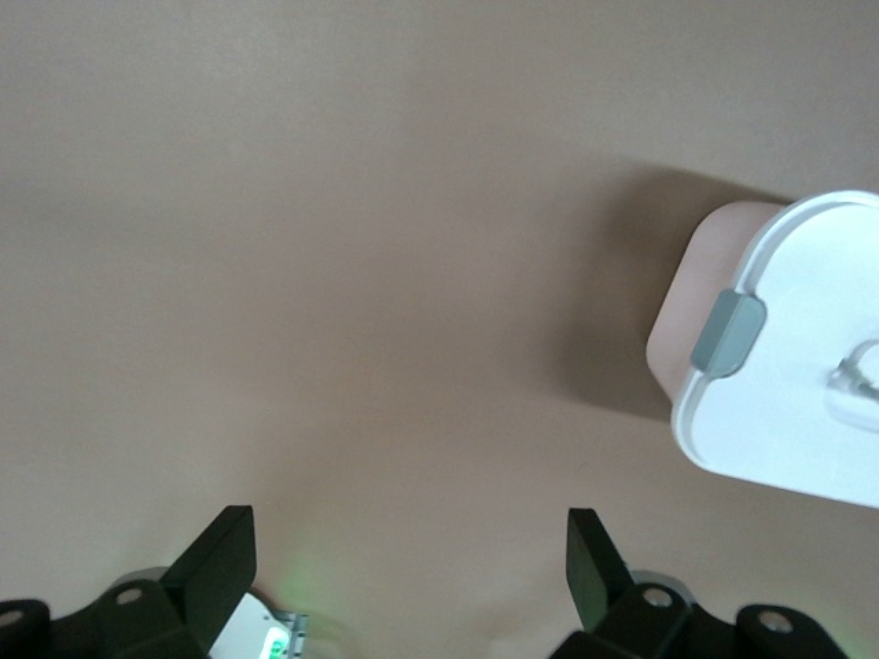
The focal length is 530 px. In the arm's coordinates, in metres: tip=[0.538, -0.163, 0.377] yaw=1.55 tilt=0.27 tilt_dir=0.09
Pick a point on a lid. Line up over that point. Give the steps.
Lid: at (776, 408)
Where the gripper would land: (420, 263)
Offset right in the picture ≈ 0.279 m
Offset up in the picture ≈ -0.089 m
Picture right, in the arm's axes = (cos(yaw), sin(yaw)) = (cos(1.55), sin(1.55)) = (0.021, 1.000)
Picture up, in the arm's axes = (-sin(yaw), cos(yaw)) = (-1.000, 0.021)
Move = offset right × picture right + offset up × picture up = 0.279 × (0.021, 1.000) + (-0.089) × (-1.000, 0.021) = (0.095, 0.277) m
New position = tip + move = (0.538, -0.163) + (0.095, 0.277) = (0.633, 0.114) m
Distance to move = √(0.095² + 0.277²) = 0.293 m
Lined up to begin with (within 0.02 m)? 0.293 ≥ 0.02, so no
